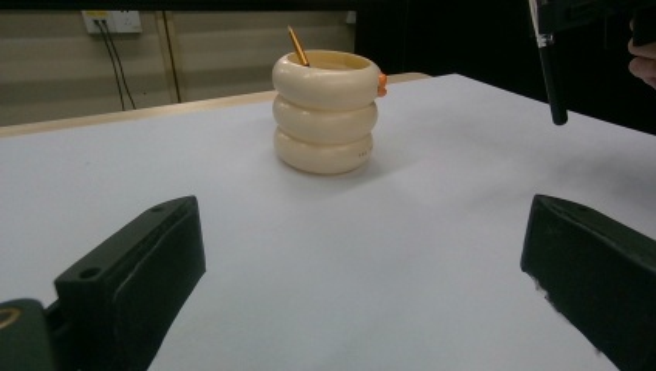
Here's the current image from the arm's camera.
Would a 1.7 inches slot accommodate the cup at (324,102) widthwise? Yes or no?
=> No.
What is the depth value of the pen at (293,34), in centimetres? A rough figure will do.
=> Around 32 centimetres.
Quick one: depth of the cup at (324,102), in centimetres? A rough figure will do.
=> Around 28 centimetres.
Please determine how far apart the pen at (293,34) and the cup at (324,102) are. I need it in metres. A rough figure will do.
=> Around 0.09 metres.
